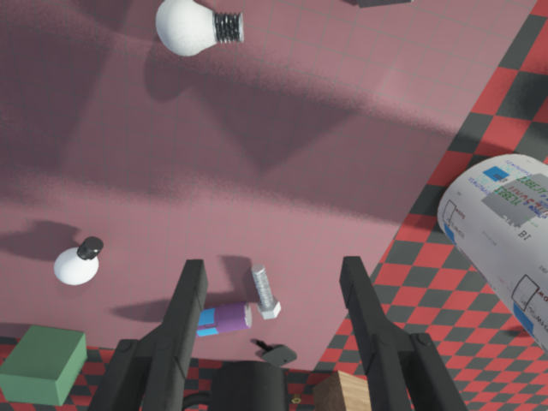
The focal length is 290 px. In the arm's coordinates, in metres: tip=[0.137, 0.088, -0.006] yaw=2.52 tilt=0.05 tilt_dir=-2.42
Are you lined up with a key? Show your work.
Key: pixel (276, 354)
Going straight down, the gripper lands at: (271, 219)
Gap right in the image: about 0.002 m
Gap up in the image: about -0.156 m
Image right, in the arm's axes = (cos(yaw), sin(yaw)) = (cos(2.52), sin(2.52)) = (-0.813, 0.582)
Image up, in the arm's axes = (-sin(yaw), cos(yaw)) = (-0.582, -0.813)
Move = gap right * image right + gap up * image up = 0.002 * (-0.813, 0.582) + (-0.156) * (-0.582, -0.813) = (0.089, 0.128) m
New position = tip + move = (0.137, 0.088) + (0.089, 0.128) = (0.226, 0.216) m
Distance to move = sqrt(0.089^2 + 0.128^2) = 0.156 m
Lined up (within 0.02 m)? 0.156 >= 0.02, so no
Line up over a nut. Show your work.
Nut: pixel (296, 398)
Going straight down, the gripper lands at: (271, 219)
Gap right in the image: about 0.023 m
Gap up in the image: about -0.244 m
Image right, in the arm's axes = (cos(yaw), sin(yaw)) = (cos(2.52), sin(2.52)) = (-0.813, 0.582)
Image up, in the arm's axes = (-sin(yaw), cos(yaw)) = (-0.582, -0.813)
Move = gap right * image right + gap up * image up = 0.023 * (-0.813, 0.582) + (-0.244) * (-0.582, -0.813) = (0.123, 0.212) m
New position = tip + move = (0.137, 0.088) + (0.123, 0.212) = (0.260, 0.300) m
Distance to move = sqrt(0.123^2 + 0.212^2) = 0.245 m
Lined up before moving (within 0.02 m)? 0.245 >= 0.02, so no
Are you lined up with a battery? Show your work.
Battery: pixel (224, 318)
Going straight down, the gripper lands at: (271, 219)
Gap right in the image: about -0.038 m
Gap up in the image: about -0.081 m
Image right, in the arm's axes = (cos(yaw), sin(yaw)) = (cos(2.52), sin(2.52)) = (-0.813, 0.582)
Image up, in the arm's axes = (-sin(yaw), cos(yaw)) = (-0.582, -0.813)
Move = gap right * image right + gap up * image up = -0.038 * (-0.813, 0.582) + (-0.081) * (-0.582, -0.813) = (0.078, 0.044) m
New position = tip + move = (0.137, 0.088) + (0.078, 0.044) = (0.215, 0.132) m
Distance to move = sqrt(0.078^2 + 0.044^2) = 0.090 m
Lined up (within 0.02 m)? 0.090 >= 0.02, so no
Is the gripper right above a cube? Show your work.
Cube: pixel (43, 366)
Going straight down, the gripper lands at: (271, 219)
Gap right in the image: about -0.181 m
Gap up in the image: about -0.111 m
Image right, in the arm's axes = (cos(yaw), sin(yaw)) = (cos(2.52), sin(2.52)) = (-0.813, 0.582)
Image up, in the arm's axes = (-sin(yaw), cos(yaw)) = (-0.582, -0.813)
Move = gap right * image right + gap up * image up = -0.181 * (-0.813, 0.582) + (-0.111) * (-0.582, -0.813) = (0.212, -0.015) m
New position = tip + move = (0.137, 0.088) + (0.212, -0.015) = (0.349, 0.073) m
Distance to move = sqrt(0.212^2 + (-0.015)^2) = 0.213 m
Lined up (within 0.02 m)? 0.213 >= 0.02, so no
